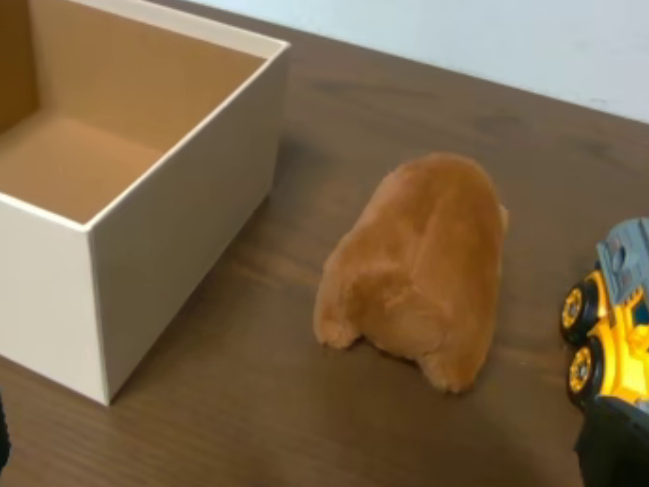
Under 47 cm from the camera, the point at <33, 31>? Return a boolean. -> True
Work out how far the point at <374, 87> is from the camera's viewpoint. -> 53.4 cm.
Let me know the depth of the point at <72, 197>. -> 35.7 cm.
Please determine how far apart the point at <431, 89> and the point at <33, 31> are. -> 33.3 cm.
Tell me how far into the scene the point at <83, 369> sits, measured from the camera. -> 24.7 cm.
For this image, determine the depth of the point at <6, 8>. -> 34.9 cm.
